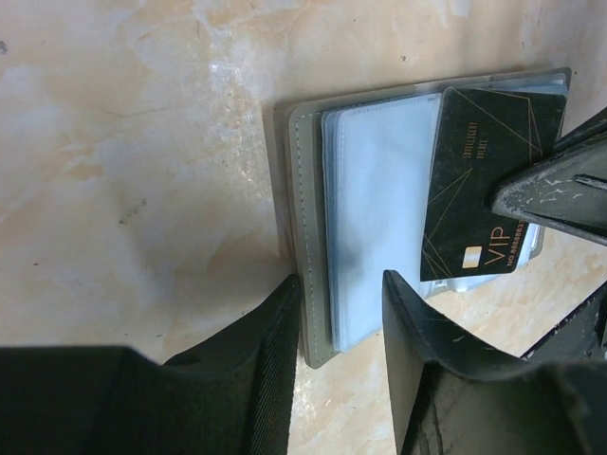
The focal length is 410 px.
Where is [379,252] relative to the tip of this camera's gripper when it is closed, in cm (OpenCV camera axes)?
(1.6, -0.9, 1.1)

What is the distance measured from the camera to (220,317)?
0.141 metres

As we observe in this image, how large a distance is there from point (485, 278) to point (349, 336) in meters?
0.088

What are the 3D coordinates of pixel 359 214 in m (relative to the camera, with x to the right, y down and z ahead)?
(0.021, -0.005, 0.147)

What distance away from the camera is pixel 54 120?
0.328 feet

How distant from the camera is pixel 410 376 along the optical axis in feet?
0.256

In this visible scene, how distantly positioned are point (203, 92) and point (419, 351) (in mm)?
87

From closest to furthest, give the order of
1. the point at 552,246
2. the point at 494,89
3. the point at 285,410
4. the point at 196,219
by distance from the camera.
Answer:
the point at 285,410 → the point at 196,219 → the point at 494,89 → the point at 552,246

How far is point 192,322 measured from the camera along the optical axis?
136 millimetres

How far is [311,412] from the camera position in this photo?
18.4 centimetres

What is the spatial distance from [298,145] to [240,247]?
0.038 metres

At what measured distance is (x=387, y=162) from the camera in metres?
0.146

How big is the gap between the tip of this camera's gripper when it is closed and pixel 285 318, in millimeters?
49

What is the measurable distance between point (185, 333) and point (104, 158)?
0.060 metres

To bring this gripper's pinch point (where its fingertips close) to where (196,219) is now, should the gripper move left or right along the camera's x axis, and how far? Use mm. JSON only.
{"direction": "left", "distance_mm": 46}

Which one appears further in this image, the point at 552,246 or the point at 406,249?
the point at 552,246

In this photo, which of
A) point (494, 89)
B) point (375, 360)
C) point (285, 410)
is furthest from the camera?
point (375, 360)

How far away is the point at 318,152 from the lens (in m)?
0.132

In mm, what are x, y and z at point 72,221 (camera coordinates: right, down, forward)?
(-58, -2, 109)

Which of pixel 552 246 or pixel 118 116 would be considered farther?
pixel 552 246

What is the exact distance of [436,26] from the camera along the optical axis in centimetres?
15.2

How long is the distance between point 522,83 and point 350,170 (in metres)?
0.094

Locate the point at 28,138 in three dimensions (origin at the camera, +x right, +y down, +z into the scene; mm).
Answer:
(-62, -20, 99)

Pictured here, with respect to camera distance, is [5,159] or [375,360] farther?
[375,360]

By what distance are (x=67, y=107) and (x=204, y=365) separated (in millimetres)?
70

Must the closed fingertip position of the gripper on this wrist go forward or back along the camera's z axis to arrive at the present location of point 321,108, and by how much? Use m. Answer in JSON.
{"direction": "back", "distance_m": 0.018}

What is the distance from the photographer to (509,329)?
27.1 centimetres
